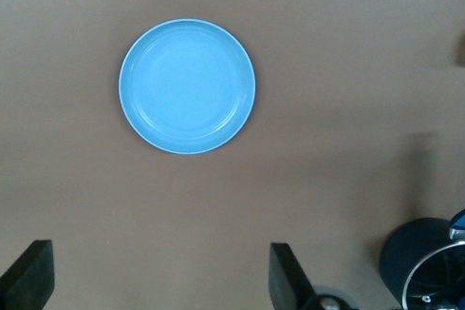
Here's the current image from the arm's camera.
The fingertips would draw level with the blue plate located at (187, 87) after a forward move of 0.40 m.
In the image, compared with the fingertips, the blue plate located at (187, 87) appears higher.
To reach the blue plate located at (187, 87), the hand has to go right.
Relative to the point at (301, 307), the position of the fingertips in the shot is higher.
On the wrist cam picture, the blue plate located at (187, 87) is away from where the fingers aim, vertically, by 0.06 m up.
